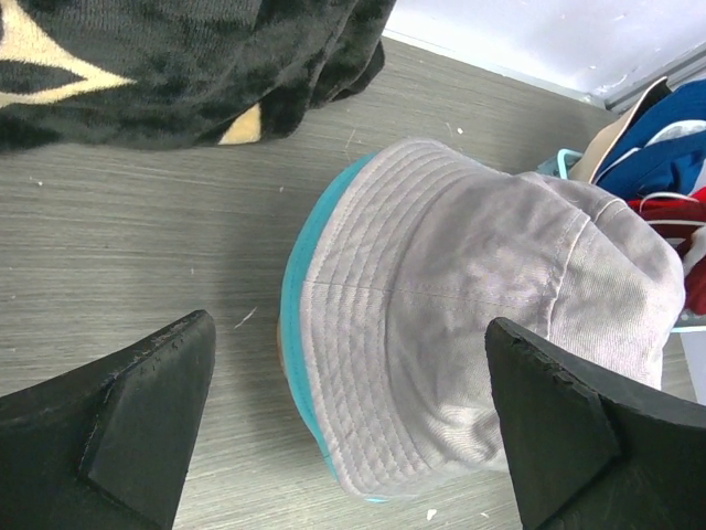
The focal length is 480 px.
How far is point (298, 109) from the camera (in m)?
0.391
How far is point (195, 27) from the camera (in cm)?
25.9
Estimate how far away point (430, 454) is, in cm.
25.3
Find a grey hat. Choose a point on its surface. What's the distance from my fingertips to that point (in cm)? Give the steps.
Where the fingertips would meet: at (347, 325), depth ≈ 14.9 cm
Grey hat: at (444, 243), depth ≈ 23.5 cm
Forward = object depth − fingertip depth = 23.5 − 14.9 = 8.6 cm
Right of the fingertips ≈ 4.6 cm
Down from the fingertips ≈ -3.0 cm
Total distance = √(forward² + right² + down²) = √(8.6² + 4.6² + (-3.0)²) = 10.2 cm
